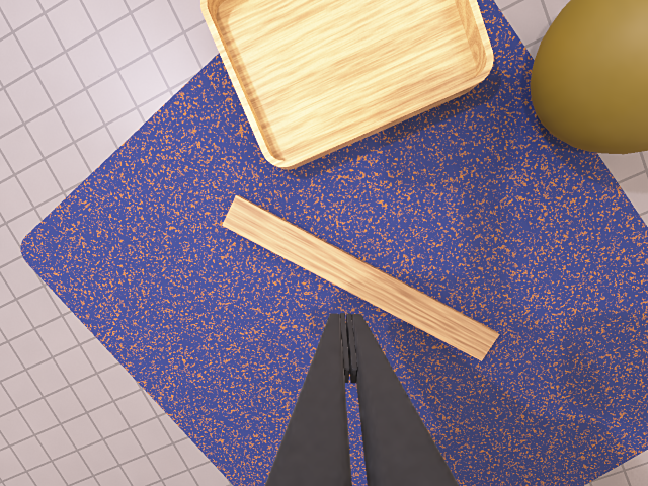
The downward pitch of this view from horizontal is 81°.
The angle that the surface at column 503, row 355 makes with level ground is 0°.
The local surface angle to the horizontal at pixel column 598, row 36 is 63°.
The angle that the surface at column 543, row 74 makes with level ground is 86°.
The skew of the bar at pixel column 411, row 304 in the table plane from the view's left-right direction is 28°.
